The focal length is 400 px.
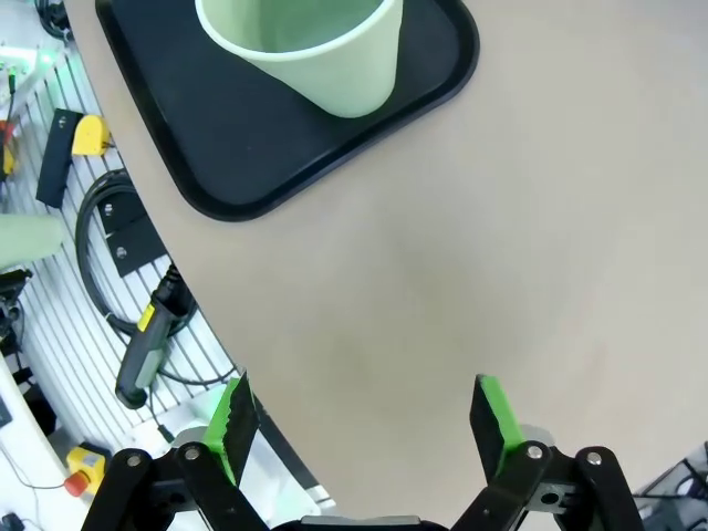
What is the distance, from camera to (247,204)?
0.988ft

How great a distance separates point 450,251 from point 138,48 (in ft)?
1.091

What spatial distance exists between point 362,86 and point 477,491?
347 mm

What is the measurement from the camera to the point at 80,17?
0.289m

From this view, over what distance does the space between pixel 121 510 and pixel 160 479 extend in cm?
1.7

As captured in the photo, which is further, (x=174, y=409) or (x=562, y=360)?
(x=174, y=409)

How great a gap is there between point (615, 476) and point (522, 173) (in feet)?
0.805

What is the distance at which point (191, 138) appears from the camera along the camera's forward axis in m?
0.298

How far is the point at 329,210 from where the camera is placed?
0.985 ft

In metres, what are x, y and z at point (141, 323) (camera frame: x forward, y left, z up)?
(0.453, 0.277, -0.059)

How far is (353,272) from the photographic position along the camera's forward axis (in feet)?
1.006

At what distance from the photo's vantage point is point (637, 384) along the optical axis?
29.2 cm

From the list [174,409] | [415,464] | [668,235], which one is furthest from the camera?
[174,409]

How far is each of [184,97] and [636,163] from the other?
0.376 meters

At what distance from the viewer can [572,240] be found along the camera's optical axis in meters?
0.280

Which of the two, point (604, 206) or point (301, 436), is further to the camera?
point (301, 436)

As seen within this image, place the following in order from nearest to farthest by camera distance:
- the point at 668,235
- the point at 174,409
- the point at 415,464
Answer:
the point at 668,235, the point at 415,464, the point at 174,409

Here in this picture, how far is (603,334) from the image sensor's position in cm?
28.9

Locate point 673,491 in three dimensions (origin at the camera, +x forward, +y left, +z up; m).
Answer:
(1.196, -1.381, -0.950)

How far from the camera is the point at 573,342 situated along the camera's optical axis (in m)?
0.294

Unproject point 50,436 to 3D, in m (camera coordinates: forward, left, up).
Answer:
(0.559, 0.592, -0.304)

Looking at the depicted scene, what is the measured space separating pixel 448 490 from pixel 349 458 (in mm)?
99

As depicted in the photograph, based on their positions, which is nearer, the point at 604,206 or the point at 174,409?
the point at 604,206
